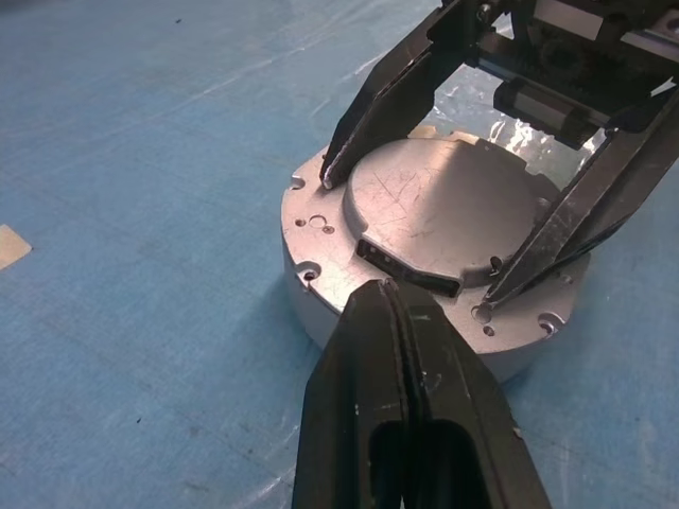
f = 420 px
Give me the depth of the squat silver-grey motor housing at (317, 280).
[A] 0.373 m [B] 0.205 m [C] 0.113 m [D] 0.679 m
[C] 0.113 m
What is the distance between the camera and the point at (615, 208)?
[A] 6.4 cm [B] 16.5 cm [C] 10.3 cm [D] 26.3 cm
[C] 10.3 cm
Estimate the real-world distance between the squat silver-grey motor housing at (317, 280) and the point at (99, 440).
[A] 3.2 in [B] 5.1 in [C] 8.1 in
[A] 3.2 in
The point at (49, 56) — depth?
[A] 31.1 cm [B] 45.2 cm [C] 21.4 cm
[A] 31.1 cm
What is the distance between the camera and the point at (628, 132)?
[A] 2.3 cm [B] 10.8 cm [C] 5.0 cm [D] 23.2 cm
[B] 10.8 cm
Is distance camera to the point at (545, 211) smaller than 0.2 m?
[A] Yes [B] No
[A] Yes
